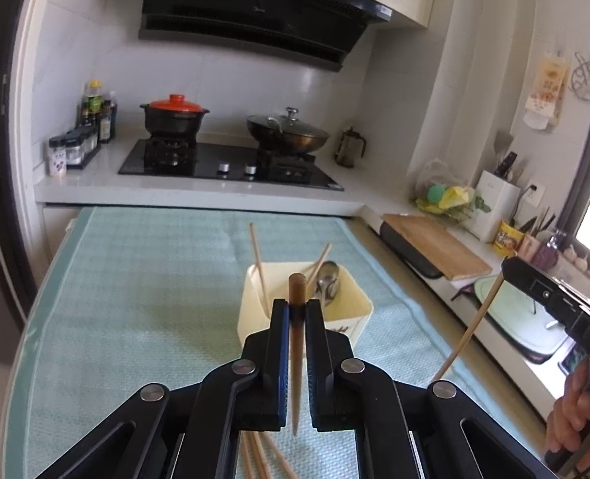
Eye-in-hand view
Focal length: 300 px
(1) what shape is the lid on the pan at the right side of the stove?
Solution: round and domed
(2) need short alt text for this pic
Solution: A black gripper holds a brown wooden stick over a cloth-covered table in a kitchen.
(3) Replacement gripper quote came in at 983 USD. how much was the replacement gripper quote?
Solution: 983 USD
(4) I need the actual distance from the teal mat at column 143, row 309 to the spot at pixel column 75, row 222, not the on-screen one.
Solution: Approx. 35.2 centimetres
(5) the brown chopstick at column 296, row 347 further than 8.9 centimetres from cam
Solution: Yes
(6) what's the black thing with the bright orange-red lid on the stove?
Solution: It's a cooking pot.
(7) What depth would a depth sensor at the camera report for the wooden cutting board at column 438, row 246?
Solution: Approx. 74.5 centimetres
